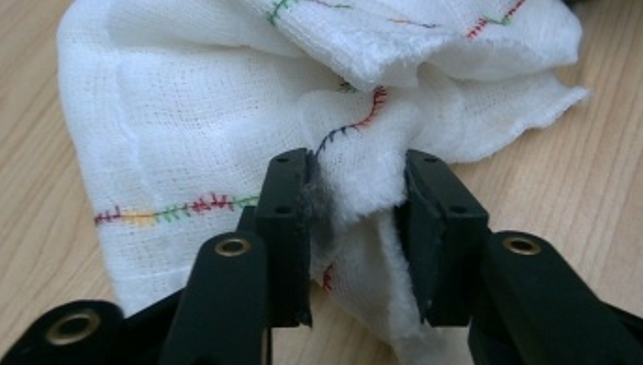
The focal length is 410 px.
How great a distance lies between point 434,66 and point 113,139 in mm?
95

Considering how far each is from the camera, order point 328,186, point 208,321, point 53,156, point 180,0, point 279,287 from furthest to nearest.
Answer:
point 53,156
point 180,0
point 328,186
point 279,287
point 208,321

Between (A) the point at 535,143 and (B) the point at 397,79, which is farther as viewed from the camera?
(A) the point at 535,143

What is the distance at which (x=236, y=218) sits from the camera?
0.361 feet

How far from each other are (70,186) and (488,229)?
0.455ft

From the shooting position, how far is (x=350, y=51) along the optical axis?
94mm

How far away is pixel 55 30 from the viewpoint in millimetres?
184

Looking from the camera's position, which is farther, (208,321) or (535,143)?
(535,143)

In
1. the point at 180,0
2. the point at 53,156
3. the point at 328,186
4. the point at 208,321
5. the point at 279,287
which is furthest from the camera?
the point at 53,156

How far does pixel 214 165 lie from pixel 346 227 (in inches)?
1.75

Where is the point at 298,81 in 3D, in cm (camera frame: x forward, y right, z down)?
(12.3, -0.7, -3.0)

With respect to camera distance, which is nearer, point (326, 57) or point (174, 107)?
point (326, 57)

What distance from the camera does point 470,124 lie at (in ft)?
0.374

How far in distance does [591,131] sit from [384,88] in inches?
2.91

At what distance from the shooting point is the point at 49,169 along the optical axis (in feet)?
0.486

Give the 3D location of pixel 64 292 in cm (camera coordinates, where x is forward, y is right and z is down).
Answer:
(12.5, -8.0, 3.4)

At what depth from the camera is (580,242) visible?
0.371ft

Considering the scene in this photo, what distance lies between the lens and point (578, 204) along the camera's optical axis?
0.118m

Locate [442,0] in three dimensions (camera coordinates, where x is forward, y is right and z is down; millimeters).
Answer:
(126, 37, -56)

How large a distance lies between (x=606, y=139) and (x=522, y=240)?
0.261 ft

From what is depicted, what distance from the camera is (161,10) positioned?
127 millimetres

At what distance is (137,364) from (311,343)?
0.056 metres

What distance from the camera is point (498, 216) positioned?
0.393ft
